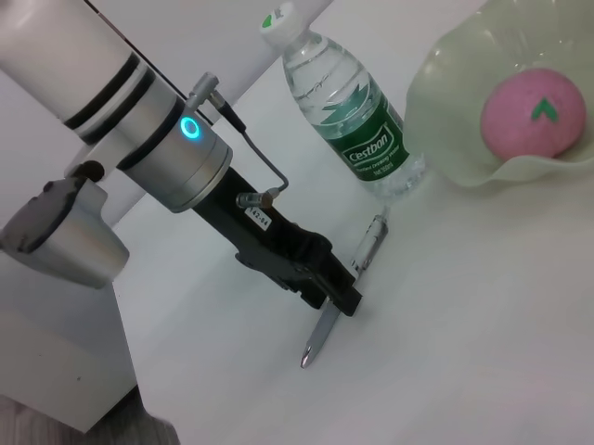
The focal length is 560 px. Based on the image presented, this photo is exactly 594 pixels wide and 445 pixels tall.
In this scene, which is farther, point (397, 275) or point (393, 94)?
point (393, 94)

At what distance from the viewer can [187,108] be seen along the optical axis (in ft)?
1.077

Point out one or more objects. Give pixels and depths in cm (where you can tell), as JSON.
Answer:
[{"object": "grey pen", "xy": [324, 332], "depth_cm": 42.6}, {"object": "water bottle", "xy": [357, 124]}]

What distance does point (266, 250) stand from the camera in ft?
1.207

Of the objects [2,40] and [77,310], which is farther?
[77,310]

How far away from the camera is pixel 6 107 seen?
71.6 centimetres

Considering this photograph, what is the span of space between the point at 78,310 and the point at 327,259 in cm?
61.4

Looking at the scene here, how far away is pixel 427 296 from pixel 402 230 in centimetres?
7.3

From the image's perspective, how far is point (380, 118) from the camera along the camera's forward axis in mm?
432

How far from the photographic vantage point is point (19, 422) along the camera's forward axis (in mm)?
2237

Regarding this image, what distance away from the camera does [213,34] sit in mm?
802

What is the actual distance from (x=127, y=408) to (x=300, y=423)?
64.84 inches

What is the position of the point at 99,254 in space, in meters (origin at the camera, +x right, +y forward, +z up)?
(-0.104, 0.288, -0.015)

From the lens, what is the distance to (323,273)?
1.231ft

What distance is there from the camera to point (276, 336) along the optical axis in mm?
466

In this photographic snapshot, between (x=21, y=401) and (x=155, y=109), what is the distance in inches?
67.30

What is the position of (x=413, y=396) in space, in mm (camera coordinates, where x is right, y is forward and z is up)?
(69, 353, -108)

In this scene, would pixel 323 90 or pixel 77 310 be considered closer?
pixel 323 90
